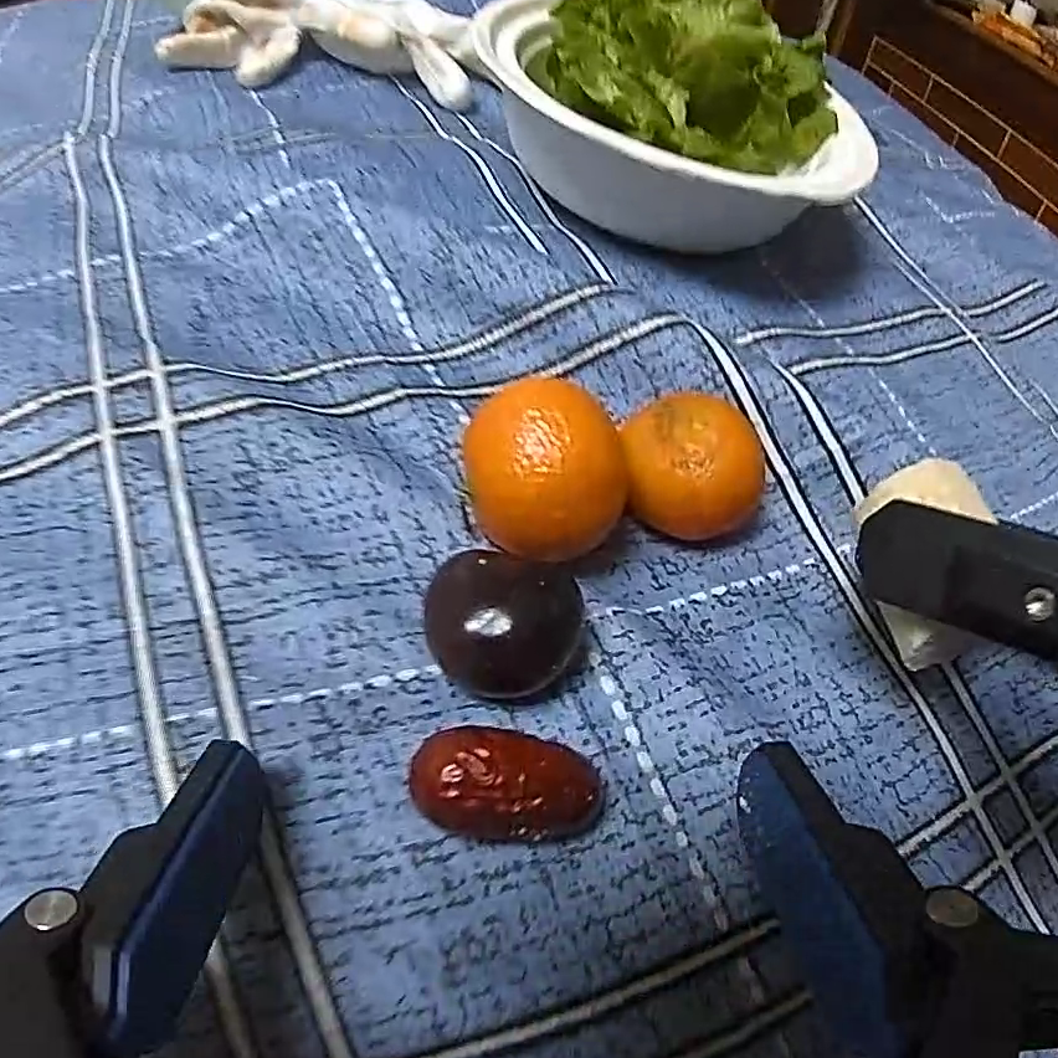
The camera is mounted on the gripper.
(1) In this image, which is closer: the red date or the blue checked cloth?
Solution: the red date
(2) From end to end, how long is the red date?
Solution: 3.1 cm
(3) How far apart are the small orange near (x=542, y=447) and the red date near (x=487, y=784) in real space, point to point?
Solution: 6.2 cm
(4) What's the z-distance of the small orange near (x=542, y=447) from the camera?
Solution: 14.1 cm
